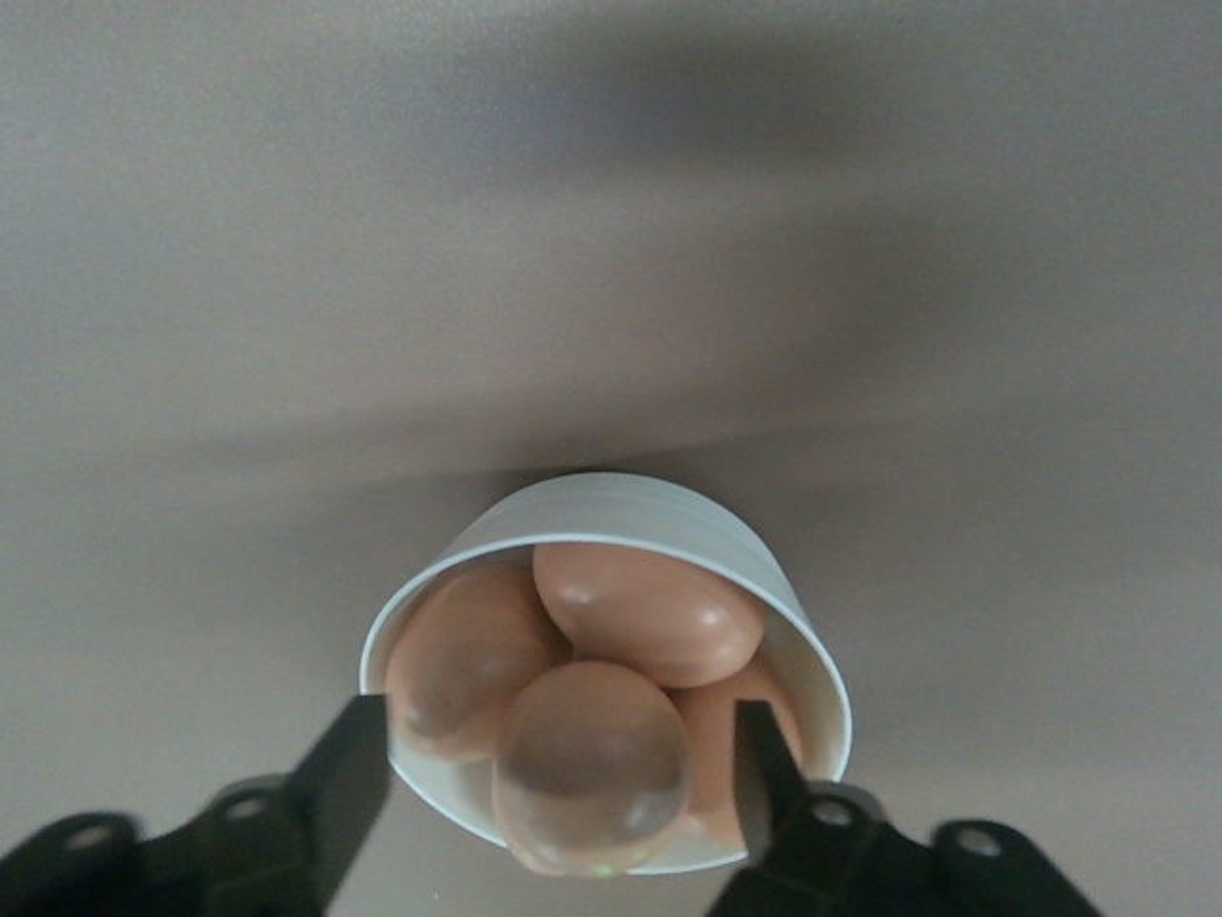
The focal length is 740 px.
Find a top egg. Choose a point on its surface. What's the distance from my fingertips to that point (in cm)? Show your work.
Where the fingertips would meet: at (567, 730), depth ≈ 16.4 cm
Top egg: at (590, 767), depth ≈ 14.8 cm
Ahead = object depth - fingertip depth = 14.8 - 16.4 = -1.6 cm
Right of the fingertips ≈ 0.6 cm
Down from the fingertips ≈ 0.2 cm
Straight-line distance = √(ahead² + right² + down²) = √((-1.6)² + 0.6² + 0.2²) = 1.7 cm
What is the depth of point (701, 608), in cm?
16.1
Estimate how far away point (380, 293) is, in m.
0.178
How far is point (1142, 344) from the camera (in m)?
0.164
